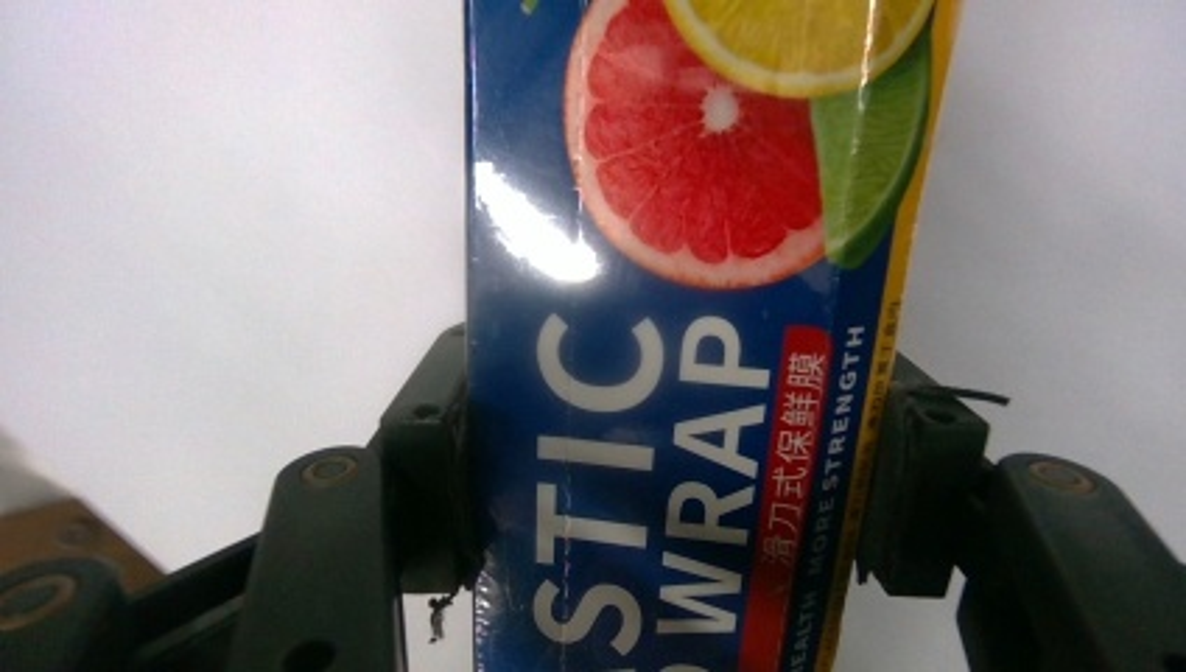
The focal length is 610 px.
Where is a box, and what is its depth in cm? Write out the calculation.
Pixel: (686, 348)
Endpoints: (471, 336), (893, 336)
Apparent size = 893 - 471 = 422 px
Real size ≈ 5.1 cm
Distance from the camera = focal length * real size / apparent size = 610 * 5.1 / 422 = 7.4 cm
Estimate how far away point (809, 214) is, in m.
0.068
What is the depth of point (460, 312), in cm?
17.2
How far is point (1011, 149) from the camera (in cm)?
14.7
